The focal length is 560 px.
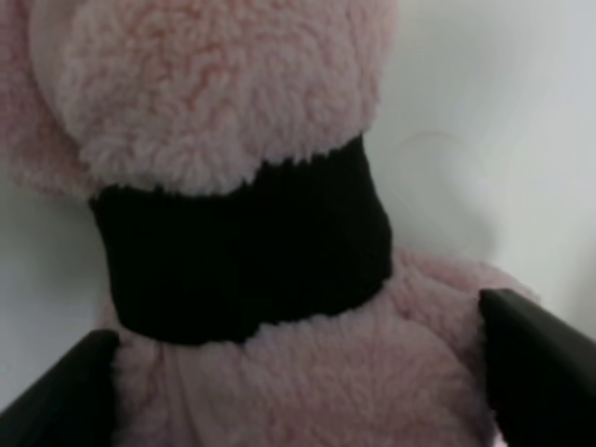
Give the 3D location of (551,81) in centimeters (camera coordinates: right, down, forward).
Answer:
(7.0, -4.0, 15.5)

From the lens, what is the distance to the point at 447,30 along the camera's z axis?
14.7cm

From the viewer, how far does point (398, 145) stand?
0.482 feet

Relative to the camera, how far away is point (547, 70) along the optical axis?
0.15 meters

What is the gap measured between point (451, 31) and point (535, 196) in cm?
5.1

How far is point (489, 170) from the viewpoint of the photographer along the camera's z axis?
0.15 meters

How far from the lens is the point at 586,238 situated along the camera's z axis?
0.535 feet

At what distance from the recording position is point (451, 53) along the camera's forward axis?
148mm

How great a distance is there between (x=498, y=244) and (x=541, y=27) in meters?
0.06

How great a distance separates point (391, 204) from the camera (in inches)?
5.85

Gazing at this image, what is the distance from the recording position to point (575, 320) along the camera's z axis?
164 millimetres

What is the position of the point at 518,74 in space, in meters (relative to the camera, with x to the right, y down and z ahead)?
(0.060, -0.041, 0.153)

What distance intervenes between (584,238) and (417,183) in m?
0.06

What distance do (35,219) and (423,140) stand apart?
100mm
